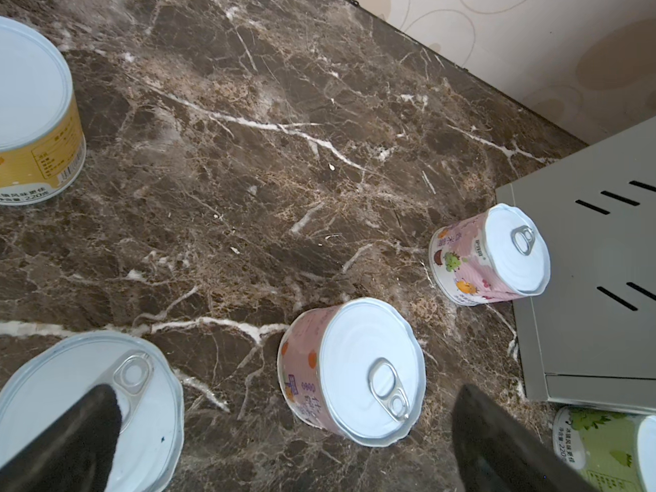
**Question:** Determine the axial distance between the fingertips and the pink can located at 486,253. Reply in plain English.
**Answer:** The forward distance from the fingertips along the tool axis to the pink can located at 486,253 is 0.16 m.

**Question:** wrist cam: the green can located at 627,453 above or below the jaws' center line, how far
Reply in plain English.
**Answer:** In tool coordinates, the vertical delta from the gripper's pointing axis to the green can located at 627,453 is 0.19 m down.

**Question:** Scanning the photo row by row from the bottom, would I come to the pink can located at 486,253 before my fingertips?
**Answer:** No.

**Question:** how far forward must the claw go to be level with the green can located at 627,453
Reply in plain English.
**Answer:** Along where the gripper points, the separation between its tips and the green can located at 627,453 is 0.09 m.

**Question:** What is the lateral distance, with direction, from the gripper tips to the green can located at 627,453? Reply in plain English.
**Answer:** The left-right offset of the green can located at 627,453 with respect to the end effector is 0.27 m right.

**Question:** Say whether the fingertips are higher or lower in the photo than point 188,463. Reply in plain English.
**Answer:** In the photo, the fingertips appear higher than point 188,463.

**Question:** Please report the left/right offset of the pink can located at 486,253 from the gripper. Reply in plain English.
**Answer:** The lateral move that lines the hand up with the pink can located at 486,253 is 0.16 m right.

